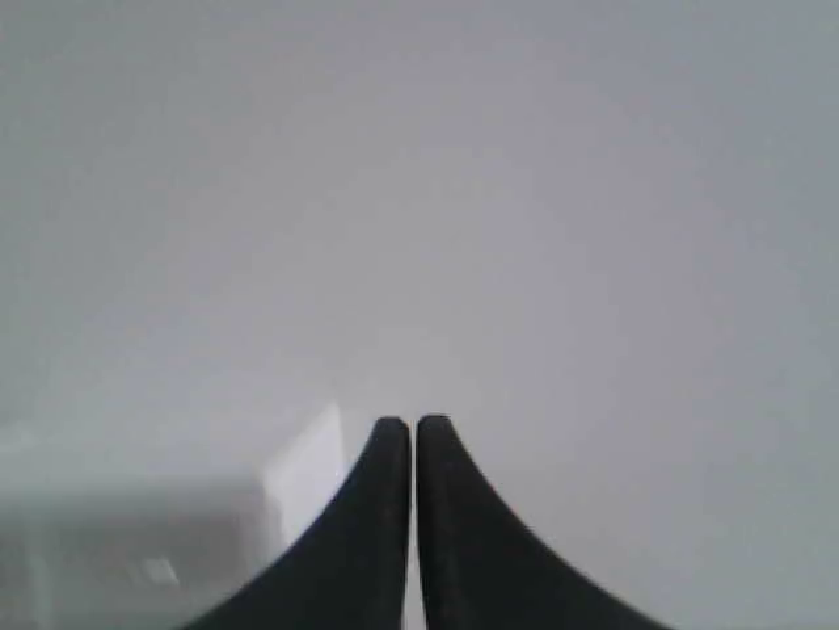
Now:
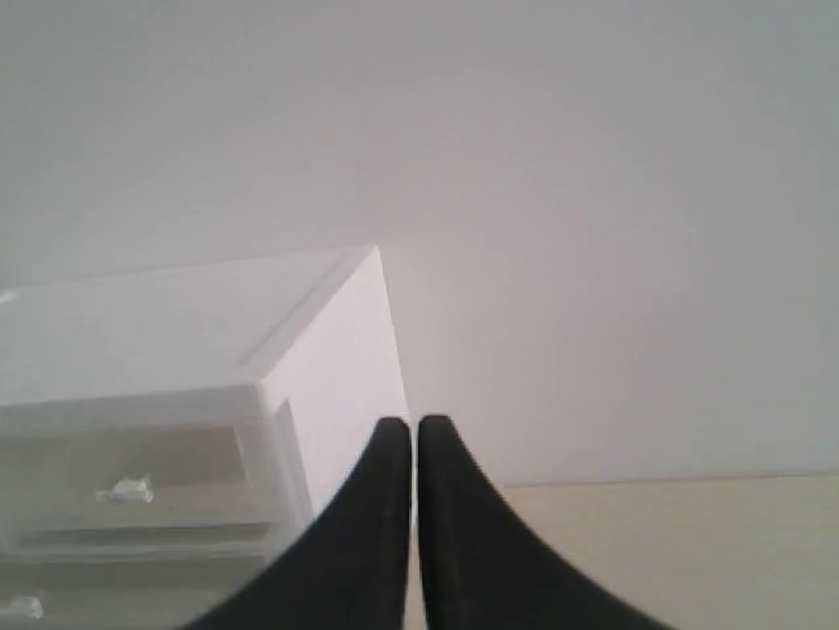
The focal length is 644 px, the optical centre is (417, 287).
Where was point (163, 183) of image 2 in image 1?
[173, 335]
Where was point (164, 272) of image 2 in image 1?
[157, 405]
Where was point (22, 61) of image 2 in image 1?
[85, 237]
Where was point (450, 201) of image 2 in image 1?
[391, 367]
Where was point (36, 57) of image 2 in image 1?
[97, 235]
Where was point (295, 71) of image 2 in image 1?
[290, 266]
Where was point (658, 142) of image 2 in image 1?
[538, 339]
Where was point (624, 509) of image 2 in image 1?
out of view
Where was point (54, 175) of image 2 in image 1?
[86, 321]
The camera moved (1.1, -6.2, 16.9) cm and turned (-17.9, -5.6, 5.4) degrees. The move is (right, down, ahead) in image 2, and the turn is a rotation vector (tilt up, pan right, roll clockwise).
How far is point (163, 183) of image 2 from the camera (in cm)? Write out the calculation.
Same point in image 1: (173, 335)
Lens distortion: small
With the camera's turn undone = (173, 335) rotated by (17.9, 5.6, -5.4) degrees = (235, 153)
Parallax in x = 235 - 163 = 72 px
Pixels from centre = 235 - 417 = -182 px
Depth = (focal length * move right - pixels from centre * move ahead) / parallax = (644 * 1.1 - (-182) * 16.9) / 72 = (708.4 - (-3075.8)) / 72 = 3784.2 / 72 = 52.6 cm
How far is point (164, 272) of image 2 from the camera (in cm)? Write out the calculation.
Same point in image 1: (157, 405)
Lens distortion: small
With the camera's turn undone = (157, 405) rotated by (17.9, 5.6, -5.4) degrees = (233, 222)
Parallax in x = 233 - 164 = 69 px
Pixels from centre = 233 - 417 = -184 px
Depth = (focal length * move right - pixels from centre * move ahead) / parallax = (644 * 1.1 - (-184) * 16.9) / 69 = (708.4 - (-3109.6)) / 69 = 3818 / 69 = 55.3 cm
